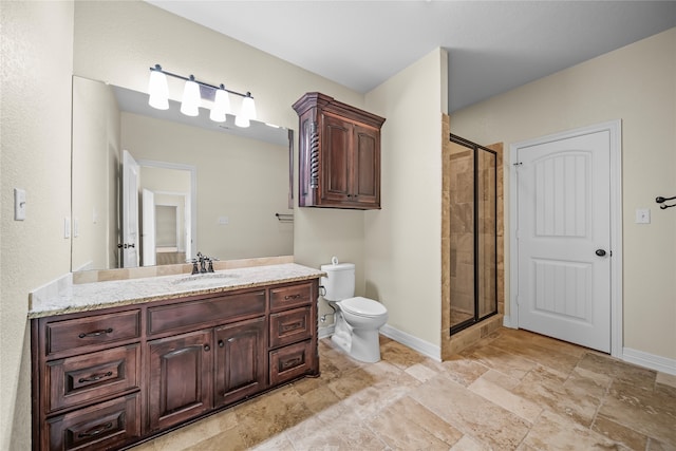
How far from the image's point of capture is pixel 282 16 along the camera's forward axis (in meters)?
1.91

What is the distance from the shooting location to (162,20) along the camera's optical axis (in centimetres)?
186

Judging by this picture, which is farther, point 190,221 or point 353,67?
point 353,67

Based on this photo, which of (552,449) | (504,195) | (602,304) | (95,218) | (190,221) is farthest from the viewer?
(504,195)

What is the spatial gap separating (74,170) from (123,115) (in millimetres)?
459

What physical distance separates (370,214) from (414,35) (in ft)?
5.44

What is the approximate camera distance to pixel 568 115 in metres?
2.53

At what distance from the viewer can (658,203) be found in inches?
80.8

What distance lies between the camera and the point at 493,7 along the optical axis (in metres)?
1.82

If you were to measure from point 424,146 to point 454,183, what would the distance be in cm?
67

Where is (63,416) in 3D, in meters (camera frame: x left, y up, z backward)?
(1.22, -0.85, -1.17)

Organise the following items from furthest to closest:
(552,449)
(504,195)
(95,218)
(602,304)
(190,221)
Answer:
1. (504,195)
2. (602,304)
3. (190,221)
4. (95,218)
5. (552,449)

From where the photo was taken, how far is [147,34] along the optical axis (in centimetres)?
181

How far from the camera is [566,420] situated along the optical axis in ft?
5.07

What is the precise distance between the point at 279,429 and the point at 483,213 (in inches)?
108

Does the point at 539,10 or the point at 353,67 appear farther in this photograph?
the point at 353,67

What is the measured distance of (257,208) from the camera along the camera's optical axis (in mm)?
2266

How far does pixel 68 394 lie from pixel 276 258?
1422 millimetres

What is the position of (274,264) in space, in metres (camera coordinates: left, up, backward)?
(0.57, -0.35, -2.34)

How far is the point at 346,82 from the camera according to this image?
2805 millimetres

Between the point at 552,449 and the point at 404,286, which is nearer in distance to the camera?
the point at 552,449

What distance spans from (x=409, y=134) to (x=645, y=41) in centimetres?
193

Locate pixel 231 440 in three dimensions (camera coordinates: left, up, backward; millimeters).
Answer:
(563, -1142, -1398)
